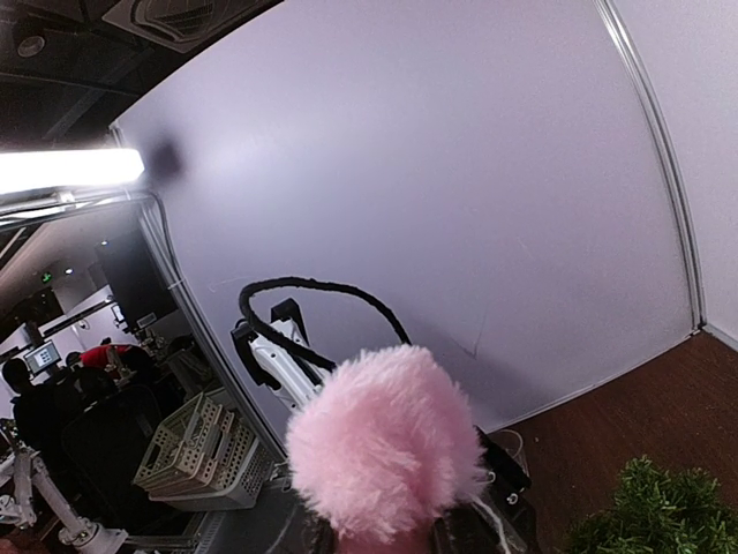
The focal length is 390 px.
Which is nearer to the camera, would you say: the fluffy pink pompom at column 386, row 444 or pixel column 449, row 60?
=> fluffy pink pompom at column 386, row 444
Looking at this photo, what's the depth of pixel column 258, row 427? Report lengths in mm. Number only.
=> 832
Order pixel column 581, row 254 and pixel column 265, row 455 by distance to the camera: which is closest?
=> pixel column 581, row 254
